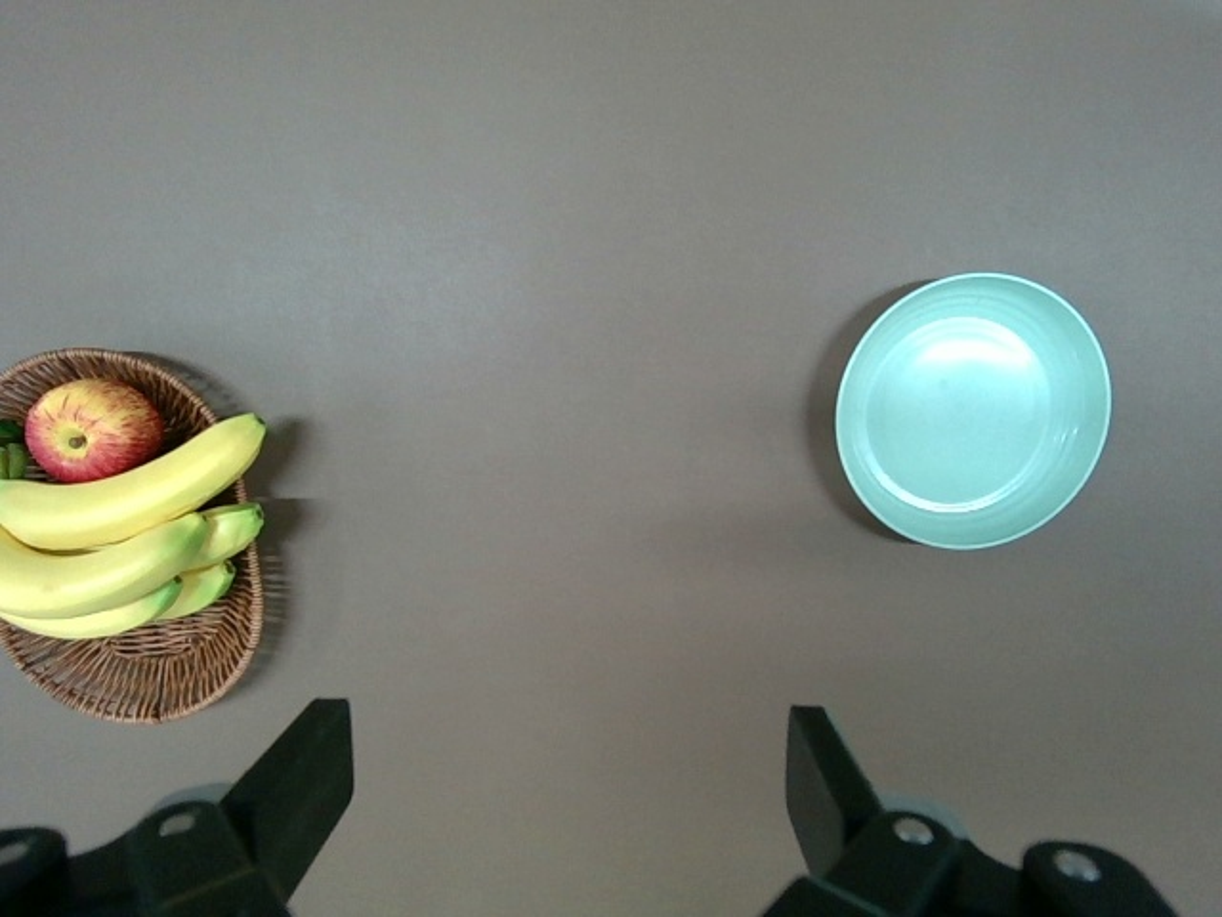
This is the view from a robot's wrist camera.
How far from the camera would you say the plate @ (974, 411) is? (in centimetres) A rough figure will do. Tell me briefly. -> The range from the camera to the plate @ (974, 411) is 55 cm.
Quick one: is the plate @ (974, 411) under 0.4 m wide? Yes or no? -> yes
